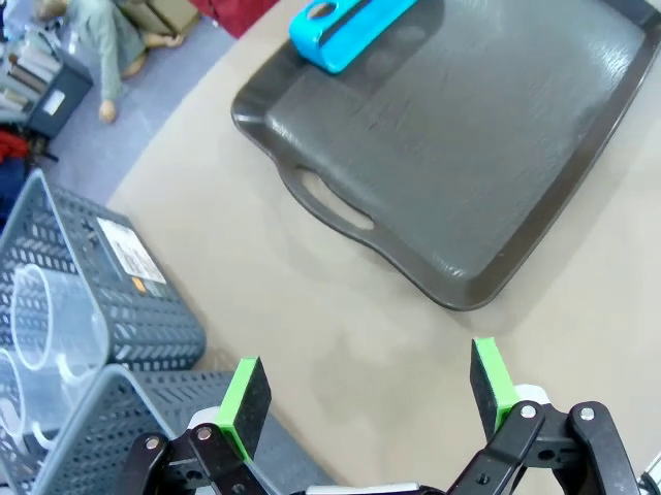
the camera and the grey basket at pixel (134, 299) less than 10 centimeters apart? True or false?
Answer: false
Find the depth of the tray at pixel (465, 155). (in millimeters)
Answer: 281
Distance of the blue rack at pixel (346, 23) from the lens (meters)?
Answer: 0.284
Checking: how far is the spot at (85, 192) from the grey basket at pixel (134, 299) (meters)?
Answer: 2.038
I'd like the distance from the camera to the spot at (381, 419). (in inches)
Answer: 10.7
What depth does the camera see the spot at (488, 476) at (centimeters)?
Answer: 6.9
